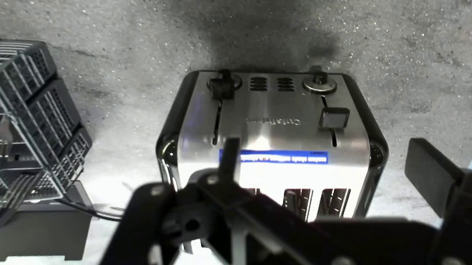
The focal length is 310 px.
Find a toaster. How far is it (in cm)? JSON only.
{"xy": [273, 135], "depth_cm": 35.3}
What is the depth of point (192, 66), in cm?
48.1
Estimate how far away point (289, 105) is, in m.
0.403
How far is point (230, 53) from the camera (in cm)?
47.1
